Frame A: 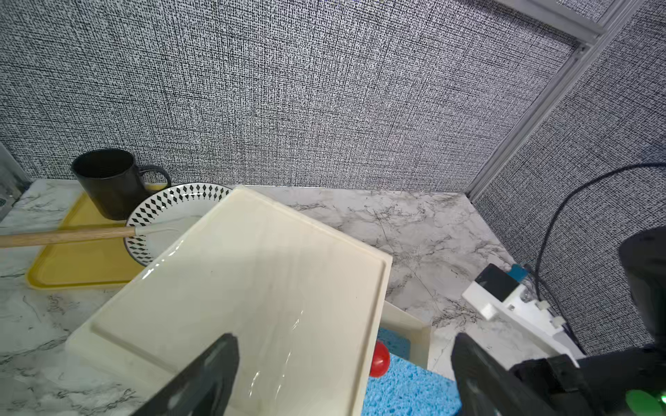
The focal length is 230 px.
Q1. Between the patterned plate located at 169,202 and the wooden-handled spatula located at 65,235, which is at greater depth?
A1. The patterned plate

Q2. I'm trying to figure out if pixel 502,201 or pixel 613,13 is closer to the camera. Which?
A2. Pixel 613,13

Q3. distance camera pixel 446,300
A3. 51 cm

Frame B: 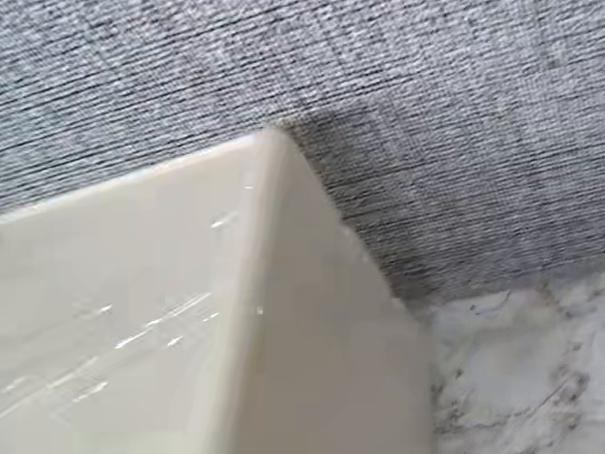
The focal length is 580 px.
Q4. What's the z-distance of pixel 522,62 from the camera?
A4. 29 cm

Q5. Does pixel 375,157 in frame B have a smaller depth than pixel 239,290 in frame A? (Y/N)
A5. N

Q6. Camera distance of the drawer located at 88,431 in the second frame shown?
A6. 24 cm

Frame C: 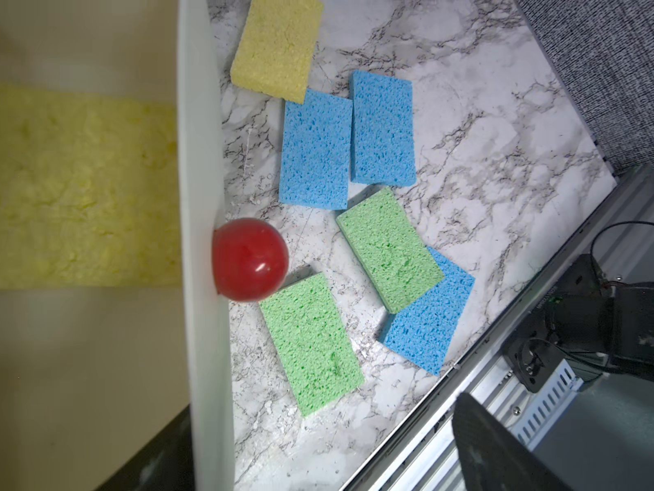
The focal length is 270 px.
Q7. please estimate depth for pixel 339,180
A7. 30 cm

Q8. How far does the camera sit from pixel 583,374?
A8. 37 cm

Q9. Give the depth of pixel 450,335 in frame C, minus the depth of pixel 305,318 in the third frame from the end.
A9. 11 cm

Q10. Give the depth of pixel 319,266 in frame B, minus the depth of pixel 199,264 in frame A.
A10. 12 cm

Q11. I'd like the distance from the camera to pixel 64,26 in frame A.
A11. 35 cm

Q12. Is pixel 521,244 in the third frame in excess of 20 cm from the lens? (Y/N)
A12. Y

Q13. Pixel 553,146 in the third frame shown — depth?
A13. 40 cm

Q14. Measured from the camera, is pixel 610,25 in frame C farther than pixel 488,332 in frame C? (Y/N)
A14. Y

